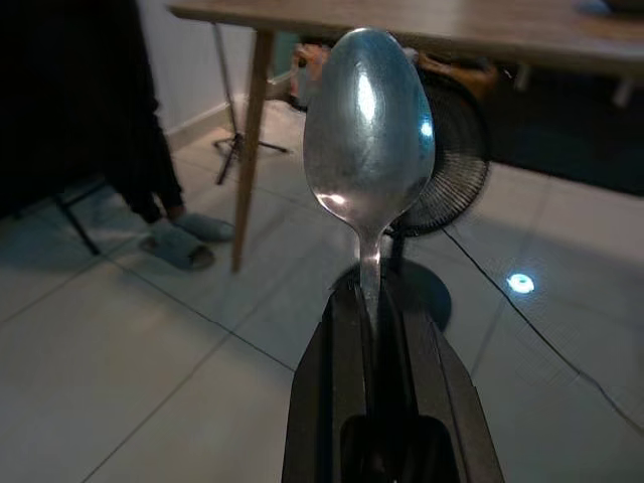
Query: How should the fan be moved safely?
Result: Switch it off and unplug it first, then lift it by its stand while keeping the cord clear.
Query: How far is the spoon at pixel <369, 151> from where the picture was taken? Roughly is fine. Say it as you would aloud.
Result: eleven centimetres
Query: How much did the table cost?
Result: Can't tell from the photo.
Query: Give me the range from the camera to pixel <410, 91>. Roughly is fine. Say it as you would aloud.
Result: twelve centimetres
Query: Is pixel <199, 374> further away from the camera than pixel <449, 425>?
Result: yes
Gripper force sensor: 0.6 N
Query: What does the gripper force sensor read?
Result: The gripper force sensor reads 0.6 N.
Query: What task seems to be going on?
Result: Holding a spoon in the gripper.
